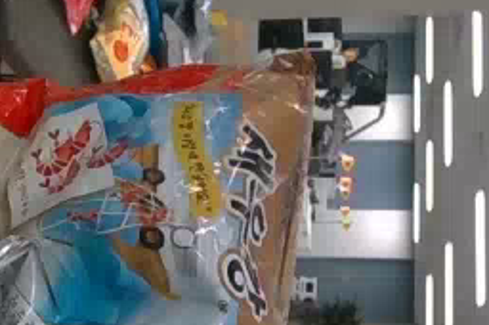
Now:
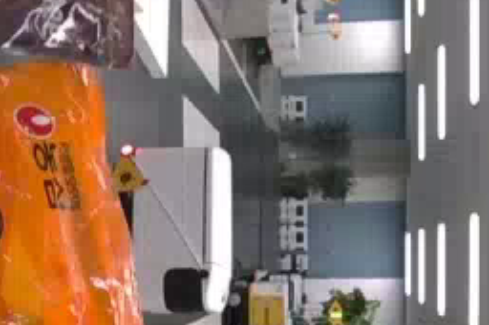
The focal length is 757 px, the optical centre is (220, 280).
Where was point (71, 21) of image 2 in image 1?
out of view
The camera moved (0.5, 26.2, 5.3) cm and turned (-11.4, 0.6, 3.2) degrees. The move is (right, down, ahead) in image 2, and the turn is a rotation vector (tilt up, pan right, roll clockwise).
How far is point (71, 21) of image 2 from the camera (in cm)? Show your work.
Same point in image 1: out of view, so can't triangulate
Depth by eye ≈ 27.6 cm
